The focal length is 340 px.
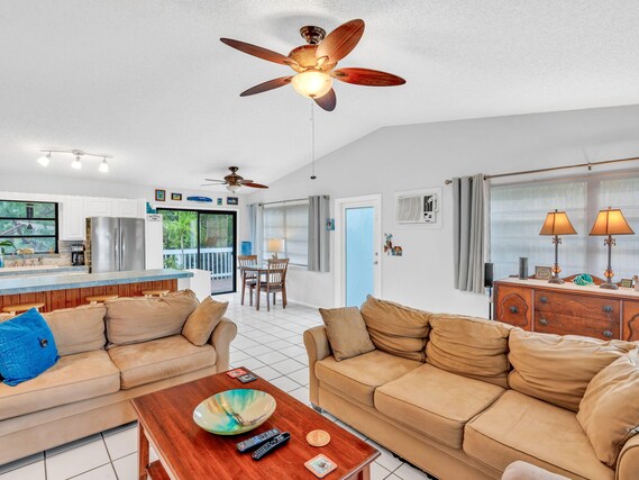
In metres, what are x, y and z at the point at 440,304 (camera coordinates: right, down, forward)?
(1.57, 0.83, 4.40)

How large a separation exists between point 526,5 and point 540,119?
6.89 ft

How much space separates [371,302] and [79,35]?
292 cm

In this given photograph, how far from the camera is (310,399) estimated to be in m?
2.66

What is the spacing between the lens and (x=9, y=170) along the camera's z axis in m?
5.12

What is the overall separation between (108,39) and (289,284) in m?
5.03

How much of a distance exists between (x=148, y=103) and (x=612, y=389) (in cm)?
427

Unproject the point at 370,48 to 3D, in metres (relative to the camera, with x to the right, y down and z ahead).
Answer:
(0.39, -1.45, 2.60)

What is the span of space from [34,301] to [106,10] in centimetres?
273

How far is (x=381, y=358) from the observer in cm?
255

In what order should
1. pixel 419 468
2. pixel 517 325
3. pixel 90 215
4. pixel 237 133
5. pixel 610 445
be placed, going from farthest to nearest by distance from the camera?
pixel 90 215 → pixel 237 133 → pixel 517 325 → pixel 419 468 → pixel 610 445

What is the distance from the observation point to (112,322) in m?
2.82

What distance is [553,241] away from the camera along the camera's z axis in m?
3.43

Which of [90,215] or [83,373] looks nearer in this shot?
[83,373]

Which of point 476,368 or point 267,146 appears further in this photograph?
point 267,146

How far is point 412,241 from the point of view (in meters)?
4.73

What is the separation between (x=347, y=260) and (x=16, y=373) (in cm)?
434

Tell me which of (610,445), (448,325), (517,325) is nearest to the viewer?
(610,445)

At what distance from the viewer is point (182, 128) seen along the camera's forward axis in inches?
168

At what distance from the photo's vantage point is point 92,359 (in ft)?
8.22

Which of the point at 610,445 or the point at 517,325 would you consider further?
the point at 517,325

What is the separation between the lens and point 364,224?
17.9 ft

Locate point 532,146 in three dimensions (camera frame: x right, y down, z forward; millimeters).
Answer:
(2280, -995, 3624)
